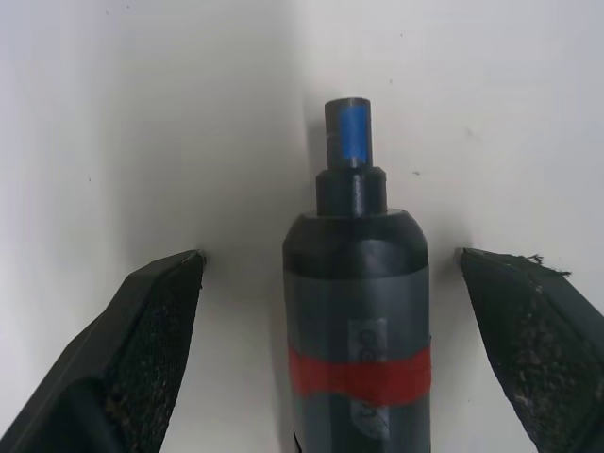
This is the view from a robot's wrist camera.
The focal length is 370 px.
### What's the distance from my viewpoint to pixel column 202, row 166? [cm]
Roughly 9.6 cm from the viewpoint.

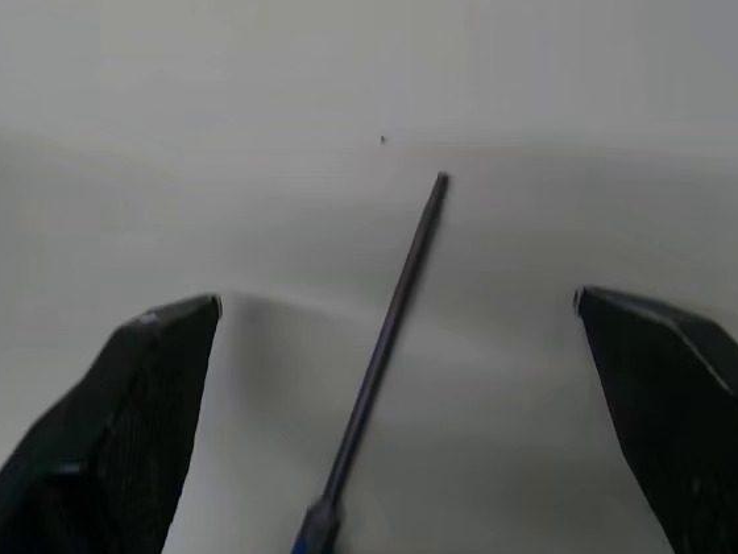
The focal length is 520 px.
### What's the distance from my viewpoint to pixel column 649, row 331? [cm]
Roughly 7.9 cm from the viewpoint.

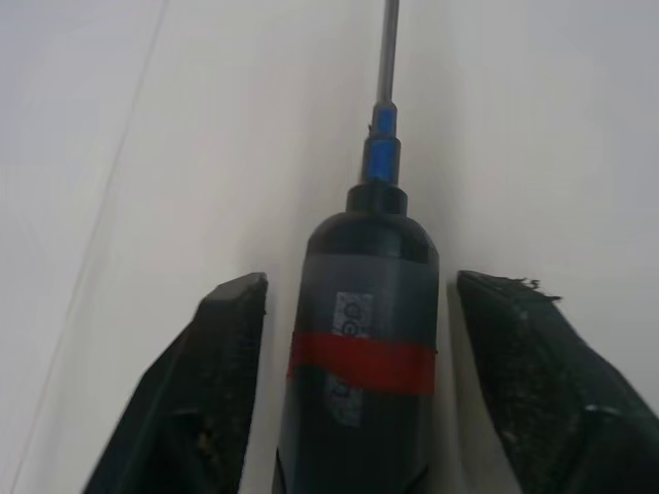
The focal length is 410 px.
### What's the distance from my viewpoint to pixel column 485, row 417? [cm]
Roughly 9.4 cm from the viewpoint.

